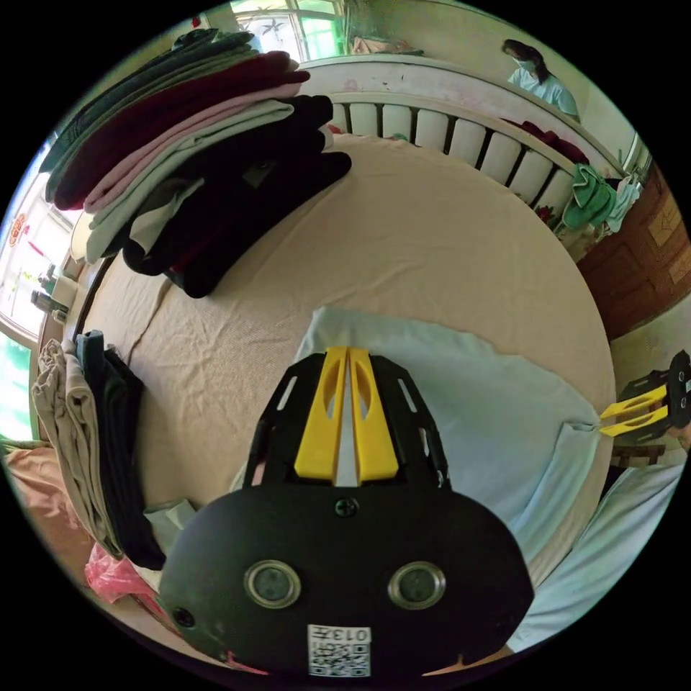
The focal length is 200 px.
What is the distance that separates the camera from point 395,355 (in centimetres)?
17.9

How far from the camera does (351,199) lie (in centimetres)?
24.7

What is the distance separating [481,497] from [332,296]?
0.860 feet

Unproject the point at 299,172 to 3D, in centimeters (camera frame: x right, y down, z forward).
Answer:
(-6.9, -25.3, 21.4)

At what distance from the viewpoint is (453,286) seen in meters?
0.20

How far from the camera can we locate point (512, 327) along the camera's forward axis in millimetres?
184

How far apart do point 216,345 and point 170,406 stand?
112 millimetres

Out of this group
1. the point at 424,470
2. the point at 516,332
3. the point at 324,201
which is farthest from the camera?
the point at 324,201

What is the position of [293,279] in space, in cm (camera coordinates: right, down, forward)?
(-6.3, -8.3, 21.9)

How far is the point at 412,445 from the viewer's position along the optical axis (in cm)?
6.8

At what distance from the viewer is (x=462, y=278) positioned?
202 millimetres

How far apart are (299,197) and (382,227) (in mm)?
133

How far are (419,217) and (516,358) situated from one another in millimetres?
215

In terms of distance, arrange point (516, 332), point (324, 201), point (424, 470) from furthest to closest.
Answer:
1. point (324, 201)
2. point (516, 332)
3. point (424, 470)

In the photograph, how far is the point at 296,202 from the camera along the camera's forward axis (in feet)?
0.79

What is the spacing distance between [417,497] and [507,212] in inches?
16.32

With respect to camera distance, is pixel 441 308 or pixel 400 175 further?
pixel 400 175

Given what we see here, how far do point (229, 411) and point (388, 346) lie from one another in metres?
0.18

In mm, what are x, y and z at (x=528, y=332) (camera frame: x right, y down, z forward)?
(211, -22, 180)

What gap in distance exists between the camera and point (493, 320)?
0.616 feet

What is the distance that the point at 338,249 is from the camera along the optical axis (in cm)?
22.4

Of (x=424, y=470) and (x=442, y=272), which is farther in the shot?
(x=442, y=272)

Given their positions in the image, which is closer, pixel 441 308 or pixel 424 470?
pixel 424 470
